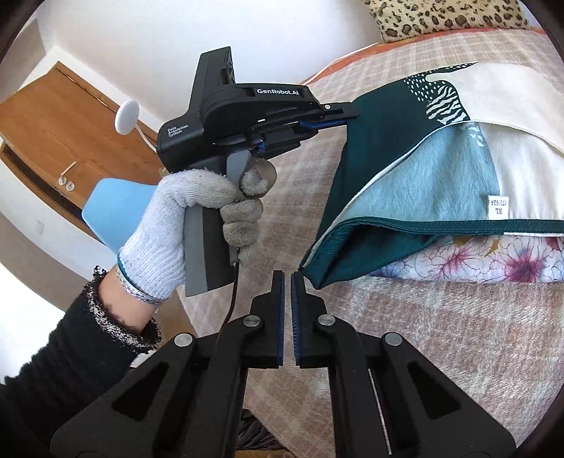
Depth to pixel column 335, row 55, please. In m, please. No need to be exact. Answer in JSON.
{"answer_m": 0.47}

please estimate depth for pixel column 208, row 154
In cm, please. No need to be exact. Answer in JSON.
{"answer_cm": 15}

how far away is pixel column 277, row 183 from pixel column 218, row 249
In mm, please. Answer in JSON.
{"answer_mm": 174}

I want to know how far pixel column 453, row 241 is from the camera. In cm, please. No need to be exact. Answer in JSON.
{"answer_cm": 9}

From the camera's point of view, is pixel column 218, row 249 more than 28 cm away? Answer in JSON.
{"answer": false}

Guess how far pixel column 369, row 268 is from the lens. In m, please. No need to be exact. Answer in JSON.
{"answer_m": 0.12}

